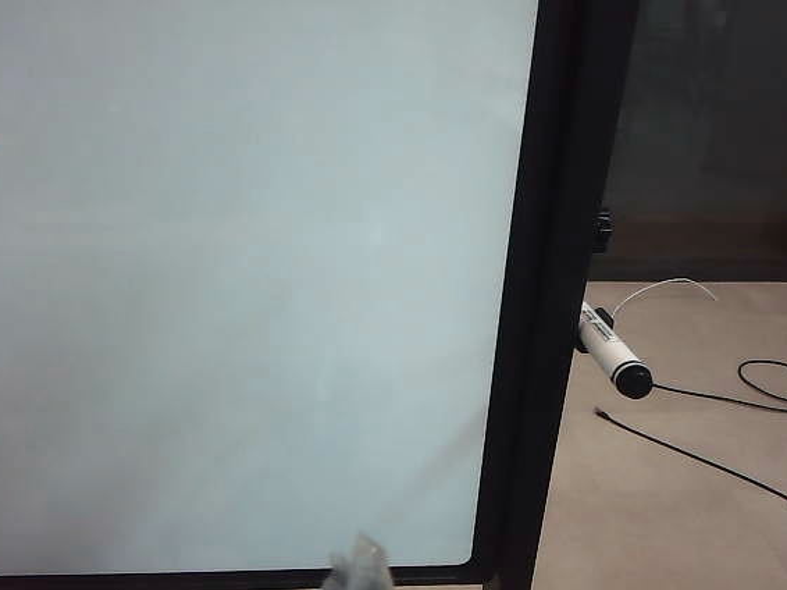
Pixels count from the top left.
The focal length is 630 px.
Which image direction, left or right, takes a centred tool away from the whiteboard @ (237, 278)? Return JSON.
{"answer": "right"}
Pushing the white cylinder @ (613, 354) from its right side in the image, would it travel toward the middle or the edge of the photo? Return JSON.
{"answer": "the middle"}
